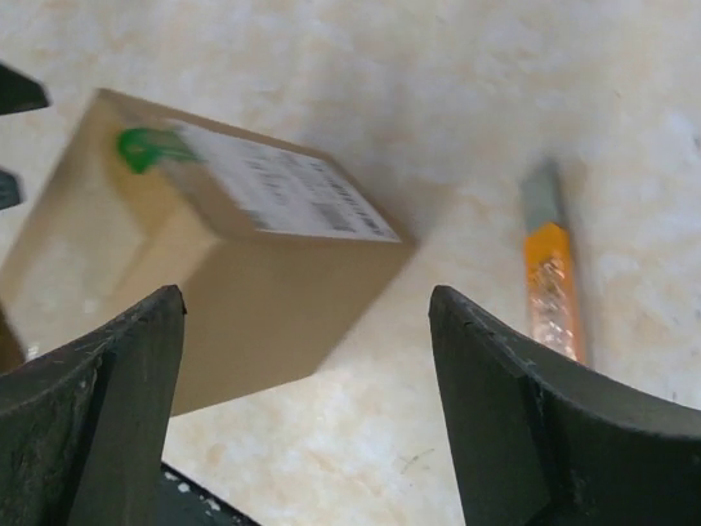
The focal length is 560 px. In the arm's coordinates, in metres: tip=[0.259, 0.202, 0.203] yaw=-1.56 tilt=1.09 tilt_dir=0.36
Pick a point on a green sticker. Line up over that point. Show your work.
Green sticker: at (146, 145)
Spot straight below the gripper: (507, 290)
Error right in the image ≈ -0.086 m
Error up in the image ≈ 0.057 m
Image right, in the arm's axes = (cos(yaw), sin(yaw)) = (cos(-1.56), sin(-1.56)) = (0.011, -1.000)
Image up, in the arm's axes = (-sin(yaw), cos(yaw)) = (1.000, 0.011)
Move = error right × image right + error up × image up = -0.086 × (0.011, -1.000) + 0.057 × (1.000, 0.011) = (0.056, 0.087) m
New position = tip + move = (0.259, 0.202) + (0.056, 0.087) = (0.315, 0.289) m
Distance to move = √(0.056² + 0.087²) = 0.103 m
Lined up before moving (within 0.02 m)? 0.103 ≥ 0.02, so no
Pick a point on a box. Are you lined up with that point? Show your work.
Box: at (187, 203)
Spot straight below the gripper: (507, 290)
Error right in the image ≈ -0.064 m
Error up in the image ≈ 0.033 m
Image right, in the arm's axes = (cos(yaw), sin(yaw)) = (cos(-1.56), sin(-1.56)) = (0.011, -1.000)
Image up, in the arm's axes = (-sin(yaw), cos(yaw)) = (1.000, 0.011)
Move = error right × image right + error up × image up = -0.064 × (0.011, -1.000) + 0.033 × (1.000, 0.011) = (0.032, 0.064) m
New position = tip + move = (0.259, 0.202) + (0.032, 0.064) = (0.291, 0.266) m
Distance to move = √(0.032² + 0.064²) = 0.072 m
Lined up (within 0.02 m)? 0.072 ≥ 0.02, so no
